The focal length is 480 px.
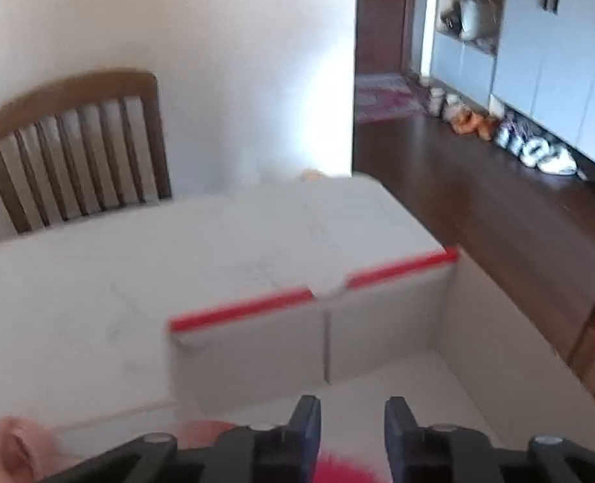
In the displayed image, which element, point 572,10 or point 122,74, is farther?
point 572,10

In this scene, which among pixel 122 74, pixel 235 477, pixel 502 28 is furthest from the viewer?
pixel 502 28

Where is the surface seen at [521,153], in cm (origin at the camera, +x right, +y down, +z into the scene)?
(104.8, -44.4, 209.7)

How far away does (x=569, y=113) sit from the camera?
1844 millimetres

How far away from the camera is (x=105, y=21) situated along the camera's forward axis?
97.1 cm

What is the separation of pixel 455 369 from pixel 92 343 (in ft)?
1.024

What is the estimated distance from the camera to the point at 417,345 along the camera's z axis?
14.08 inches

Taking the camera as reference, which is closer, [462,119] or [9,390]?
[9,390]

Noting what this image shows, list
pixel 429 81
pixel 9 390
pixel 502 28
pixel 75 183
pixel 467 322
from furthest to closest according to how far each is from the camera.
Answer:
pixel 429 81
pixel 502 28
pixel 75 183
pixel 9 390
pixel 467 322

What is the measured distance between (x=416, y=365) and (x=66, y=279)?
36.2cm

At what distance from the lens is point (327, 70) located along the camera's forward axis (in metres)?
1.238

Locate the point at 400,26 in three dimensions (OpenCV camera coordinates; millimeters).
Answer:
(602, -1359, 2745)

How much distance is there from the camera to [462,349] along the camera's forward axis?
32.9 centimetres

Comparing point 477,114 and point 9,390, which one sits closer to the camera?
point 9,390

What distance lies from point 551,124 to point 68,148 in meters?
1.969

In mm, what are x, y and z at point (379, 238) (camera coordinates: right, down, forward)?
(85, -3, 500)

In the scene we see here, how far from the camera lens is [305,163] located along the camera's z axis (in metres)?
1.384

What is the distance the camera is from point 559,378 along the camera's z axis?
9.20 inches

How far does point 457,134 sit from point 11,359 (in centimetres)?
235.2

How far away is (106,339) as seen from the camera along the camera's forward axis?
405mm

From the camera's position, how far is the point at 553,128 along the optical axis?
196.8cm

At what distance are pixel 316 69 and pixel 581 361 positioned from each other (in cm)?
96.2

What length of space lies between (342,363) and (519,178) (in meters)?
1.959
